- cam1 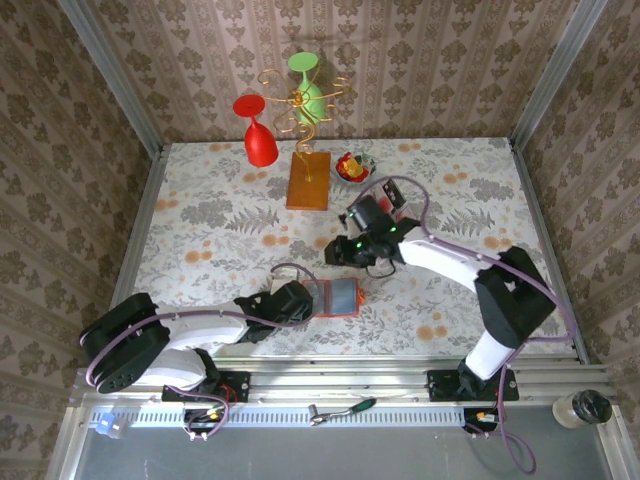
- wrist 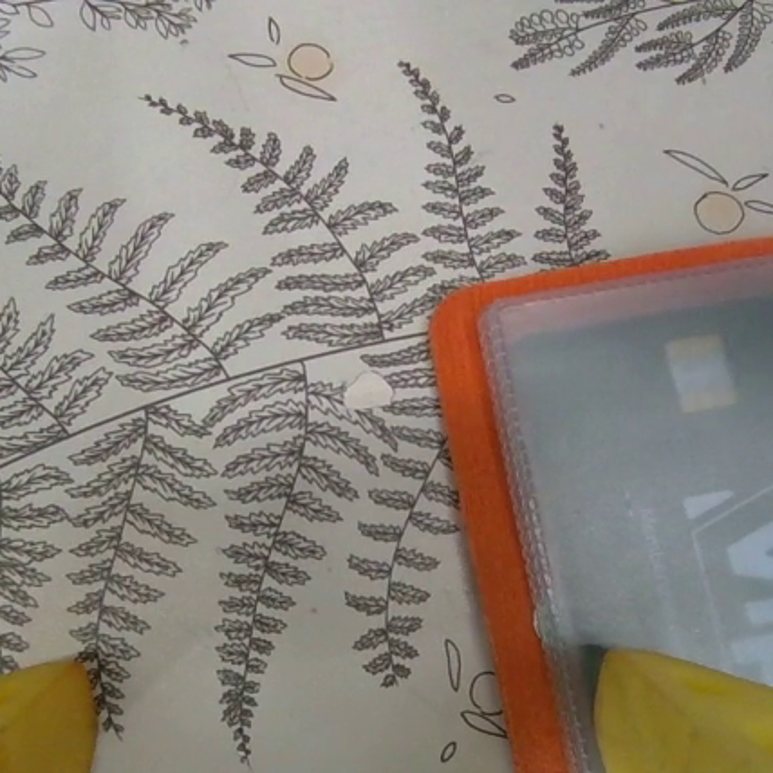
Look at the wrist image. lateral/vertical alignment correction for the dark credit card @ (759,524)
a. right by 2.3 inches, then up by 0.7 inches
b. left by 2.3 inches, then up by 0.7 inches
a. right by 2.3 inches, then up by 0.7 inches
